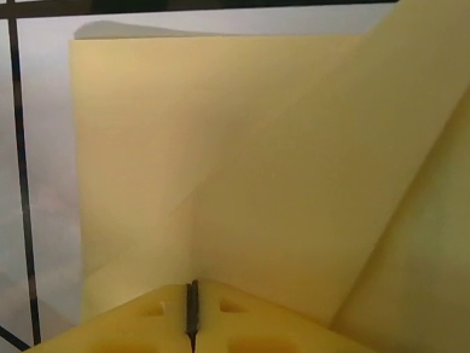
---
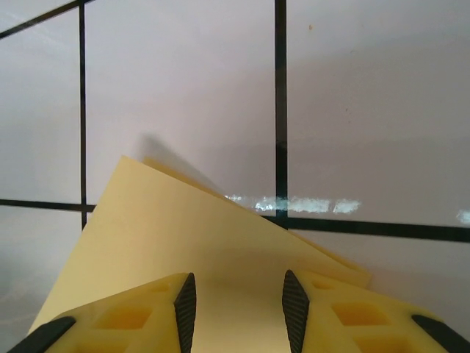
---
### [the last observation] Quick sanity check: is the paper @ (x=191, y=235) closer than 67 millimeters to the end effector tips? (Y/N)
Y

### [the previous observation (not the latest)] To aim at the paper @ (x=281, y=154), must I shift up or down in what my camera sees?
up

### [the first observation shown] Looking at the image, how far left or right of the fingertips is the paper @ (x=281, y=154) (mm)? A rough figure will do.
14 millimeters to the right

